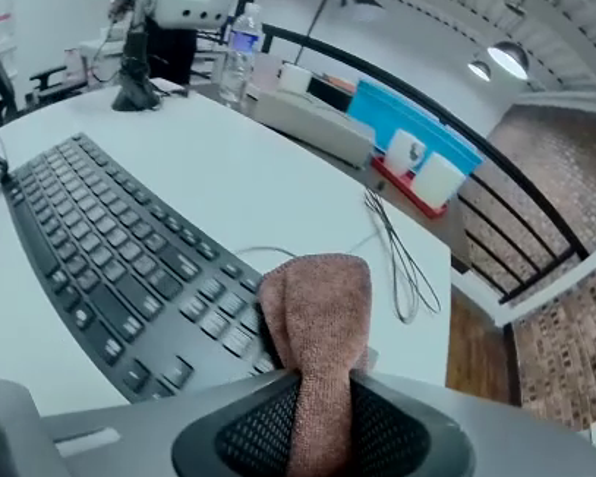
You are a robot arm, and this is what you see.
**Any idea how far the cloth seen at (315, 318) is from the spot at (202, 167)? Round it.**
Straight line: 10 in.

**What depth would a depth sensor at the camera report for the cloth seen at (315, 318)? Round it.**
The camera is 4 in from the cloth seen at (315, 318).

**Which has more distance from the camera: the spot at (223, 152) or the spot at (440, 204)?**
The spot at (440, 204) is deeper.

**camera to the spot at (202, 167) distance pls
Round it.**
Estimated at 11 in.

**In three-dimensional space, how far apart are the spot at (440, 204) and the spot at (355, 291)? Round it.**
approx 17 in

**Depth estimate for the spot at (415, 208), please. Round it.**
About 16 in from the camera.

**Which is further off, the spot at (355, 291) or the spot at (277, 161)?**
The spot at (277, 161) is further away.

